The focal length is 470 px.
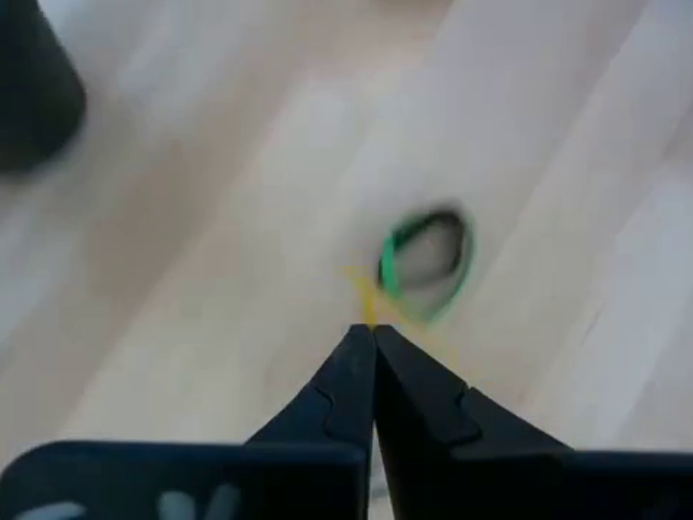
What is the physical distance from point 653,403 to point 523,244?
99 millimetres

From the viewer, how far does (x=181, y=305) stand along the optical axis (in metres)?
0.24

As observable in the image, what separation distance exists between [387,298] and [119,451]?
212 millimetres

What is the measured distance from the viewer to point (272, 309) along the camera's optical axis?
23.9 cm

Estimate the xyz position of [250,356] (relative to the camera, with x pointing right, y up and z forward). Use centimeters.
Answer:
(-4.9, -4.9, 23.5)

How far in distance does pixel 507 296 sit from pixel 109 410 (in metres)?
0.21

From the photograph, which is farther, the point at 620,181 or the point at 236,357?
the point at 620,181

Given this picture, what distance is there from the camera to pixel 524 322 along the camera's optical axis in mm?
243

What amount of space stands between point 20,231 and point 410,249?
211 mm

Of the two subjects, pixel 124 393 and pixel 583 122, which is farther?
pixel 583 122

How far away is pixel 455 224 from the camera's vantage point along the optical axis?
0.25m

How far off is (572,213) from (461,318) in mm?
82

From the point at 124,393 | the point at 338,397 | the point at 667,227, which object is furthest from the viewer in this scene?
the point at 667,227

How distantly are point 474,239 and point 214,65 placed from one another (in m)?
0.17

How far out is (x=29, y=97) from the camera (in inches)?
7.80

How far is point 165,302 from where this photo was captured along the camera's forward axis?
0.24 metres

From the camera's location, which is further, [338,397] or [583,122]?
[583,122]

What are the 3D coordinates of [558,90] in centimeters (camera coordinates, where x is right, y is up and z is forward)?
(11.5, 9.3, 26.5)

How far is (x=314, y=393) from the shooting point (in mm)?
71

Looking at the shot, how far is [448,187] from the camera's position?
0.25 meters

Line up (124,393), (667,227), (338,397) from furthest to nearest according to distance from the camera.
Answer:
1. (667,227)
2. (124,393)
3. (338,397)

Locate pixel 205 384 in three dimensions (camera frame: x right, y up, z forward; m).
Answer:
(-0.072, -0.063, 0.232)

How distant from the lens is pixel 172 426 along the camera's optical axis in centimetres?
22.8
